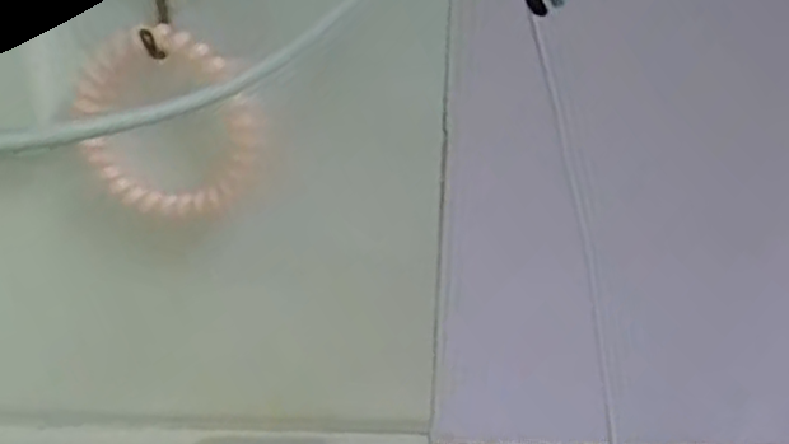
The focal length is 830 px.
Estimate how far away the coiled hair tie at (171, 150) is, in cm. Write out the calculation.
Edges: (72, 116), (261, 116)
Physical size ≈ 5.9 cm
Apparent size = 261 − 72 = 189 px
Depth = focal length × physical size / apparent size = 830 × 5.9 / 189 = 25.9 cm
